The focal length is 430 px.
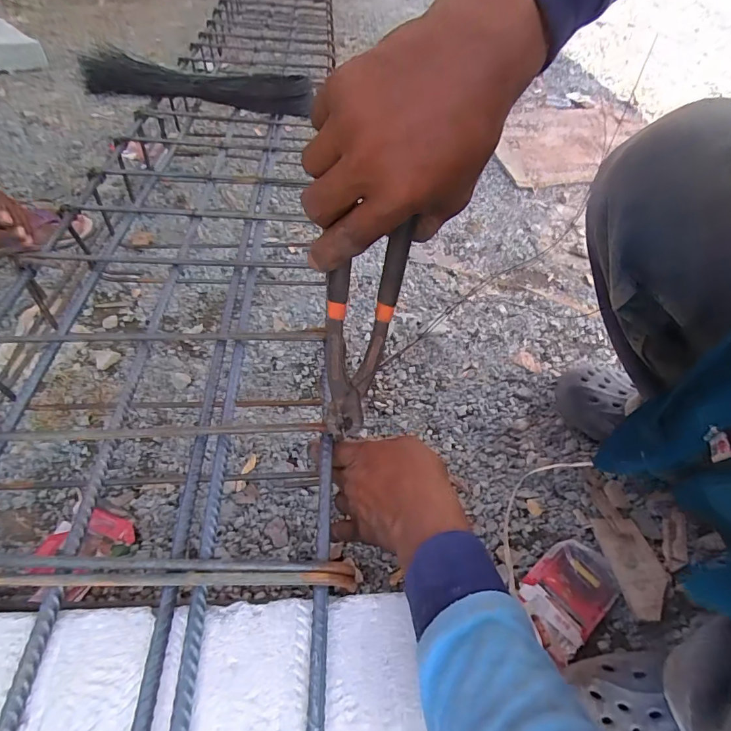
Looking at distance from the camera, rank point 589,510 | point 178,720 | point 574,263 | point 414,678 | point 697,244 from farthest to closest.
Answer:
point 574,263, point 589,510, point 697,244, point 414,678, point 178,720

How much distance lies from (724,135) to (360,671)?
393 millimetres

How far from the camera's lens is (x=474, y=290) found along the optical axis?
2.462 ft

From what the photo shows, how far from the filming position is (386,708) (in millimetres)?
242

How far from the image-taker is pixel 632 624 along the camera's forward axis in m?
0.440

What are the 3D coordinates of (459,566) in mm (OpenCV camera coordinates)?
(51, 108, 229)

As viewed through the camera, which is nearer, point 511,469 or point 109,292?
point 511,469

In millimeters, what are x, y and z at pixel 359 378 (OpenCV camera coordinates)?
(-5, 10, 326)

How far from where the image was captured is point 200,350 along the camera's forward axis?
0.657 metres

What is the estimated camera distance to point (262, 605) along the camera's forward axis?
27.4 centimetres

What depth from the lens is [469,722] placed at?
170 mm

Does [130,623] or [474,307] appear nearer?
[130,623]

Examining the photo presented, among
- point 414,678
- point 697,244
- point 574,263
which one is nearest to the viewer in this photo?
point 414,678

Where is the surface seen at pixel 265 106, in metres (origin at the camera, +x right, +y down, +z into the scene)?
(-0.182, -0.474, 0.783)

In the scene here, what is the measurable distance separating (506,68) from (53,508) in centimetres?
61.0

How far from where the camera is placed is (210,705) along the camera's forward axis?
0.792 ft

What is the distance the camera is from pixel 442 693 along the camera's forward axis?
187 mm

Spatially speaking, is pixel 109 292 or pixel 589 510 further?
pixel 109 292

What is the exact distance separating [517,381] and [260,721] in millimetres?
515

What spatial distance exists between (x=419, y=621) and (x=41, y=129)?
4.738 feet

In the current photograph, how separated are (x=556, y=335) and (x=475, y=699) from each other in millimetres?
611

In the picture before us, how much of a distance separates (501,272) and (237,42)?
921 mm

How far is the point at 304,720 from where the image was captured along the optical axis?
237 millimetres
